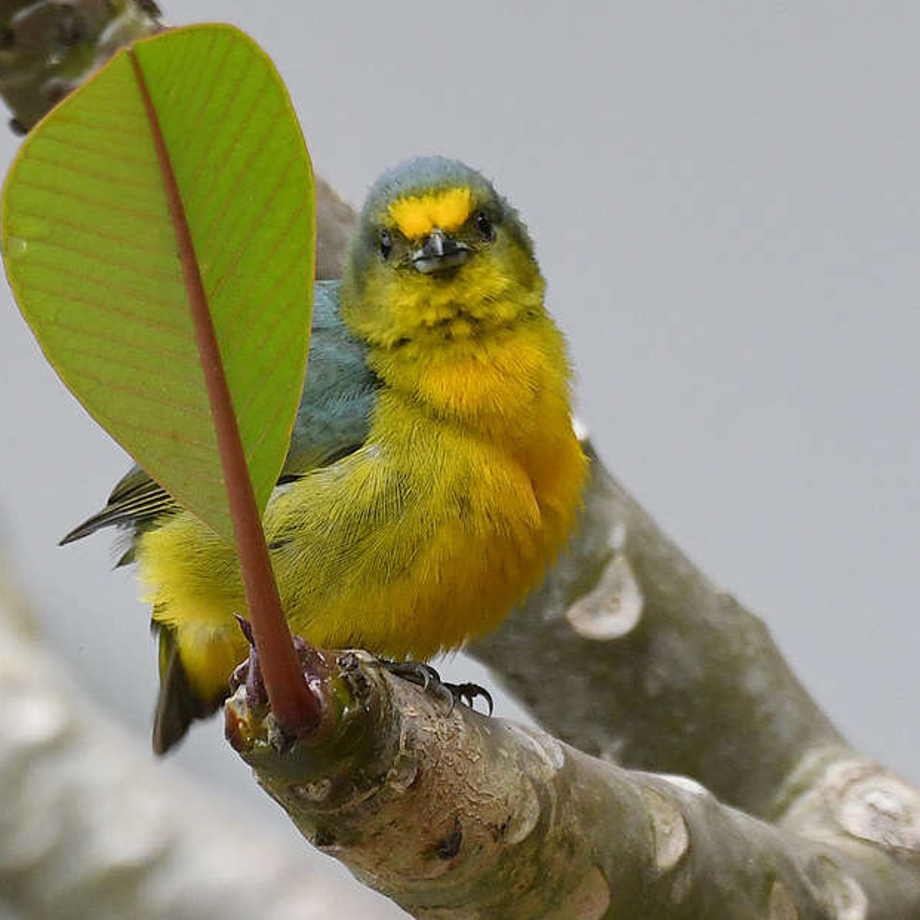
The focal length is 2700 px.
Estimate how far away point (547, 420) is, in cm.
50.8
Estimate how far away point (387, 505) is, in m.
0.482
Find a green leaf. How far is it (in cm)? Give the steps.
Position in the image: (138, 258)
Endpoints: (151, 39), (206, 522)
Apparent span = sqrt((206 - 151)^2 + (522 - 39)^2) = 486 px
True span ≈ 6.2 cm
Depth = focal length * true span / apparent span = 2700 * 6.2 / 486 = 34.4 cm
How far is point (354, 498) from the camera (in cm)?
48.2
